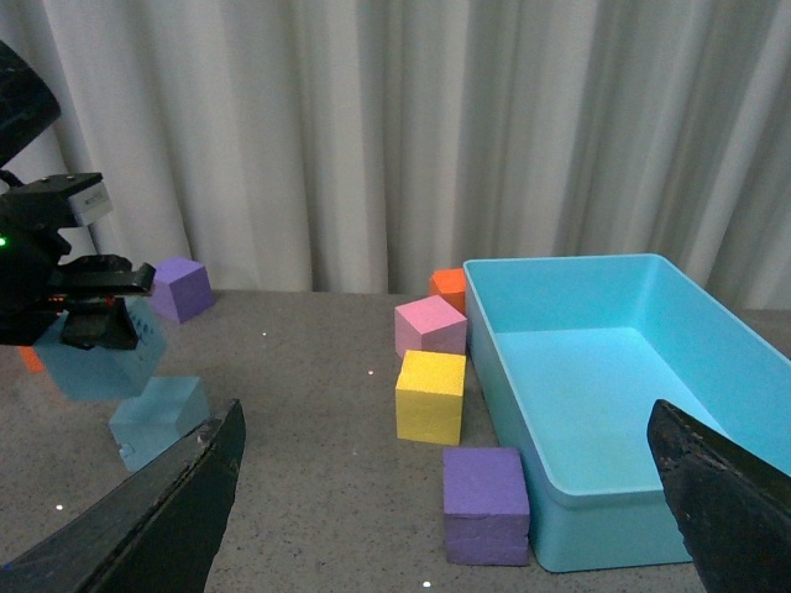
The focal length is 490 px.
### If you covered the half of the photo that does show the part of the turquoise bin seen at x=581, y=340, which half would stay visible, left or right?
left

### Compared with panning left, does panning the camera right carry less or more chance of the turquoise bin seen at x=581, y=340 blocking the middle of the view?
more

